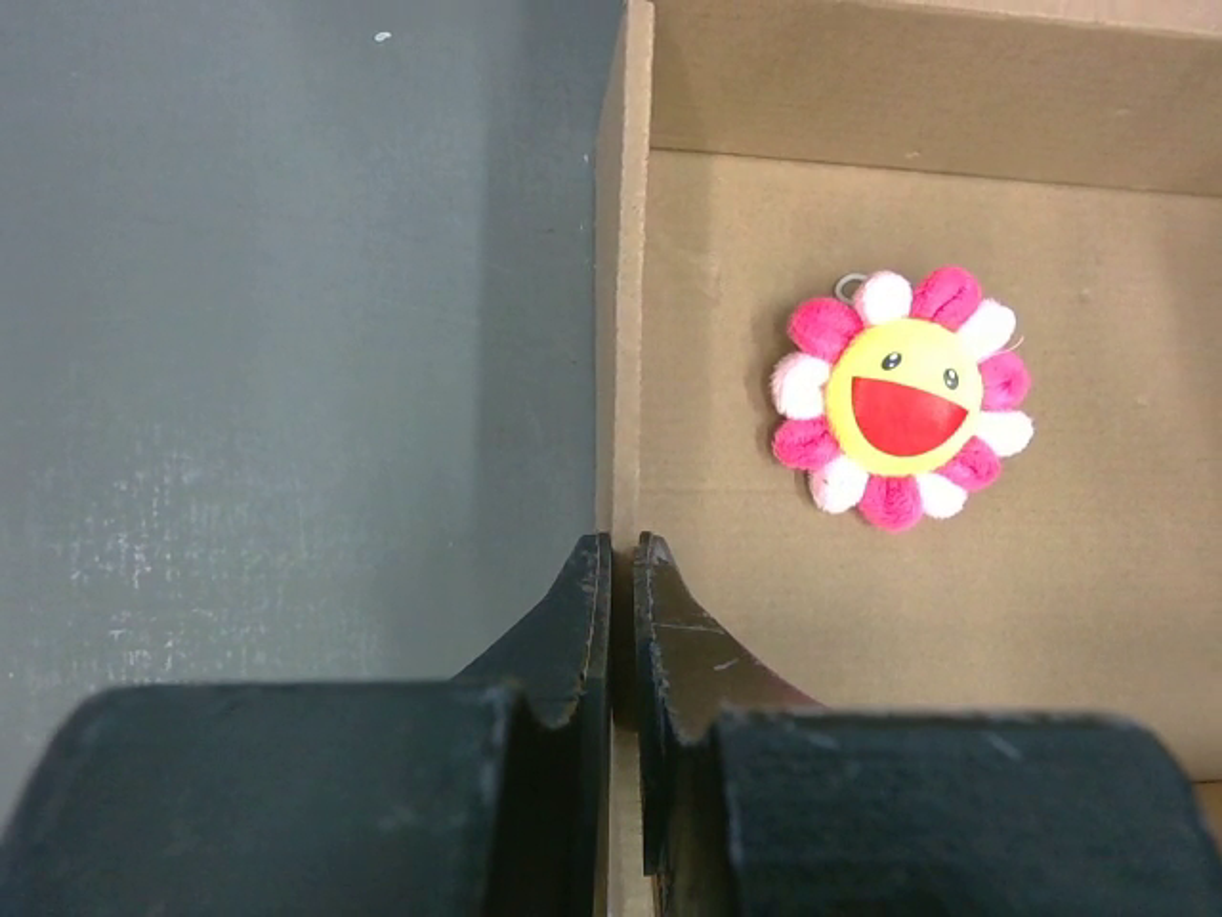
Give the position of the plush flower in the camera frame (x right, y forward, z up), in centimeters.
6.9, 18.2, 1.7
